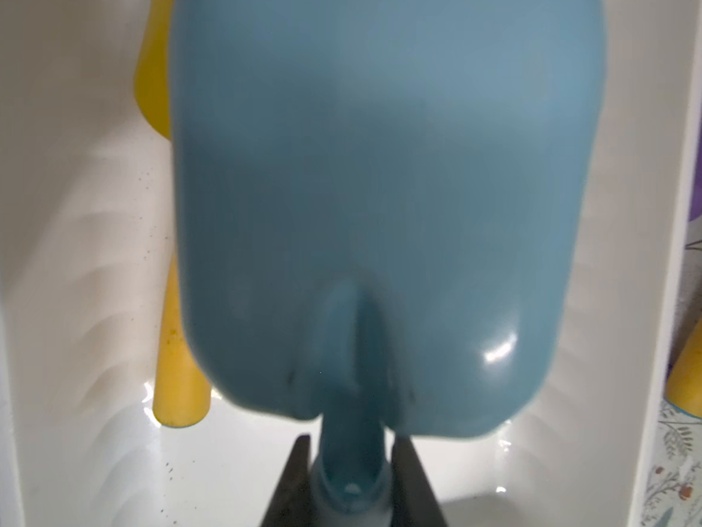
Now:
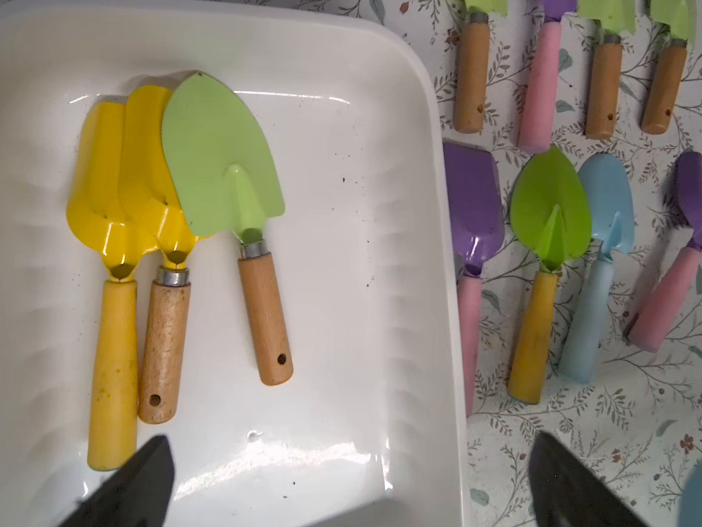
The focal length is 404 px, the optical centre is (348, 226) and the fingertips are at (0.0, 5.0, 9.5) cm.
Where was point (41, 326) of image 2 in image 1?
[101, 236]
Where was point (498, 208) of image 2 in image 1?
out of view
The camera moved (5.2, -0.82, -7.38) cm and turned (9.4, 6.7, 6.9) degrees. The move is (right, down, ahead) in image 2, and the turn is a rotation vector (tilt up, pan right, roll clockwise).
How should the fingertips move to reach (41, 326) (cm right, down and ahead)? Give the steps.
Same point in image 1: (101, 236)
Lens distortion: small, but non-square pixels can throw off triangulation
Depth ≈ 22.6 cm
Right of the camera ≈ -17.2 cm
Down from the camera ≈ 5.2 cm
From the fingertips = (right, down, depth) − fingertips = (-17.2, 5.2, 22.6) − (0.0, 5.0, 9.5) = (-17.2, 0.2, 13.1) cm
Would closing now pinch that exact spot? no
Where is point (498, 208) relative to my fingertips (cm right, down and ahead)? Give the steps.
Same point in image 1: out of view, so can't triangulate
Depth ≈ 32.5 cm
Right of the camera = (x − centre x) × depth ÷ focal length = (498 − 348) × 32.5 ÷ 404 = 12.1 cm
Down from the camera = (y − centre y) × depth ÷ focal length = (208 − 226) × 32.5 ÷ 404 = -1.4 cm
From the fingertips = (right, down, depth) − fingertips = (12.1, -1.4, 32.5) − (0.0, 5.0, 9.5) = (12.1, -6.4, 23.0) cm
Would closing now pinch that exact spot? no
